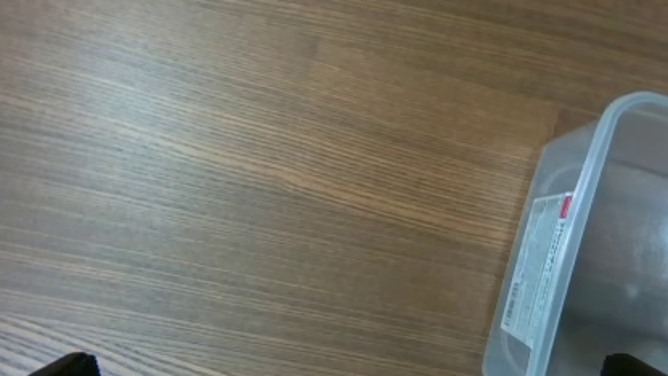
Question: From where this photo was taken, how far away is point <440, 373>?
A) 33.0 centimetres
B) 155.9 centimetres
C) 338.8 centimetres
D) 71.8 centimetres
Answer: A

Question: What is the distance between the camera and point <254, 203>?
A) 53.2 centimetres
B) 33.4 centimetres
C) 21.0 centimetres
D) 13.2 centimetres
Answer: B

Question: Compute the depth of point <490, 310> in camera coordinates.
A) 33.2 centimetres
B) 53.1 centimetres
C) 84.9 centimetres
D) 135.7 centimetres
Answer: A

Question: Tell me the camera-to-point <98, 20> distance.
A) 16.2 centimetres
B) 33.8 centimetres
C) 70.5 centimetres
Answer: B

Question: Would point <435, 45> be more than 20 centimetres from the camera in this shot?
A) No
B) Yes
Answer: B

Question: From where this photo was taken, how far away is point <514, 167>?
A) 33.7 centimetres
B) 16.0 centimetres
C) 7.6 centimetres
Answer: A

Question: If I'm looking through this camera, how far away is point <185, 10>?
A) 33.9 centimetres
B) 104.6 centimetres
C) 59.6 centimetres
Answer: A

